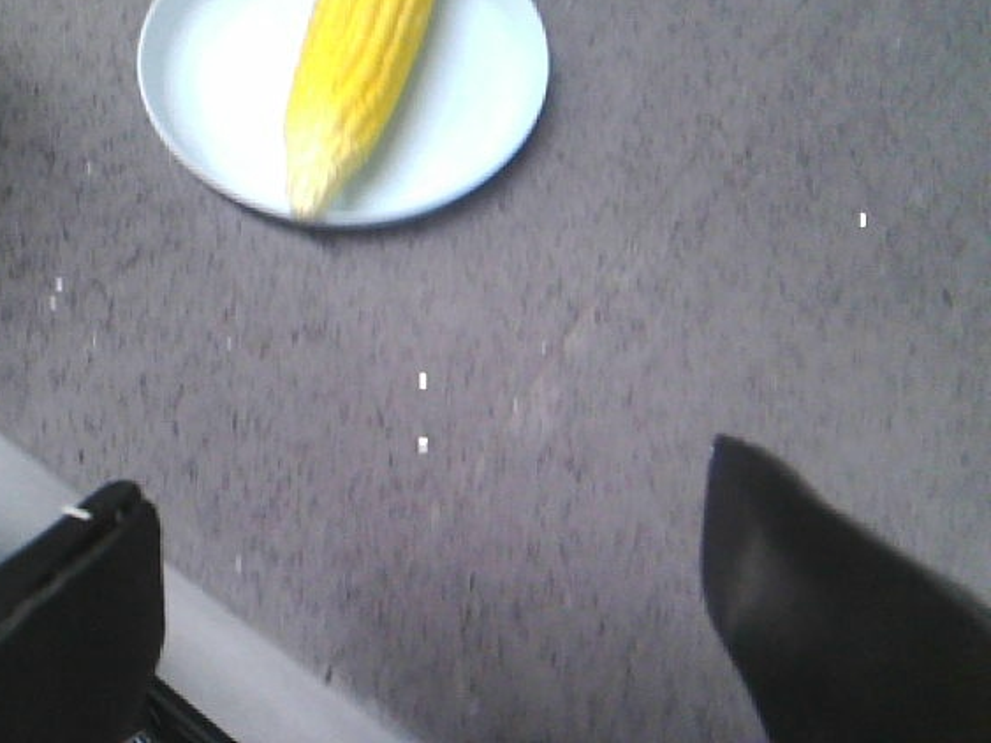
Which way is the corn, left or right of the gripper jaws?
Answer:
Left
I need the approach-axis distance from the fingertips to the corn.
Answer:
28.5 centimeters
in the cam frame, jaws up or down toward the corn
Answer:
Up
